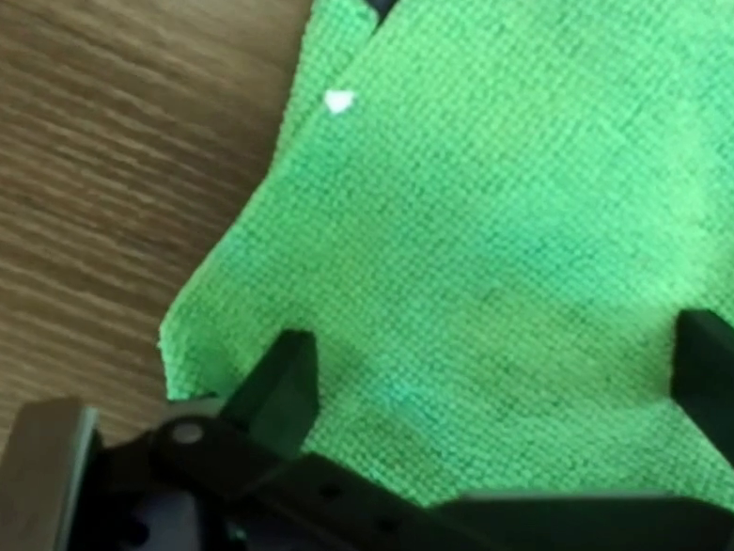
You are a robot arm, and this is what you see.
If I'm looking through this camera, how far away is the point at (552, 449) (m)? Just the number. 0.159
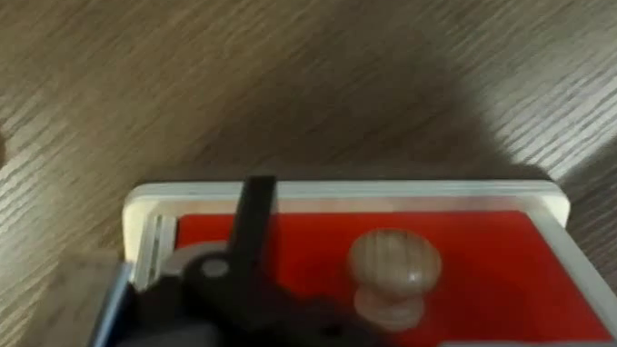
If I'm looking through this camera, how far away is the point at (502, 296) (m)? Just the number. 0.185
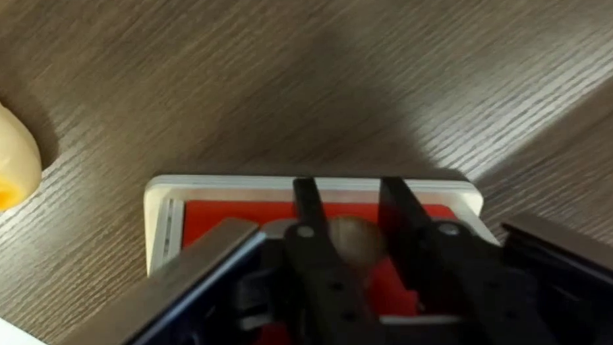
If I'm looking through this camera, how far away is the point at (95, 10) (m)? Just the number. 0.169
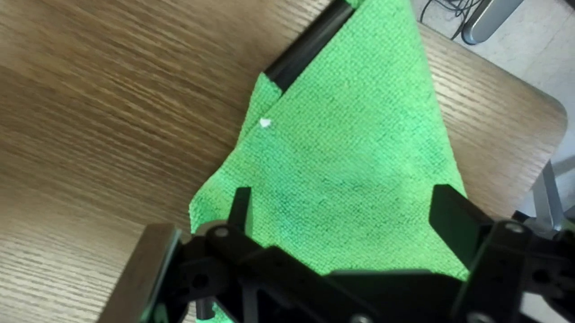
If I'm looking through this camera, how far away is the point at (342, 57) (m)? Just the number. 0.165
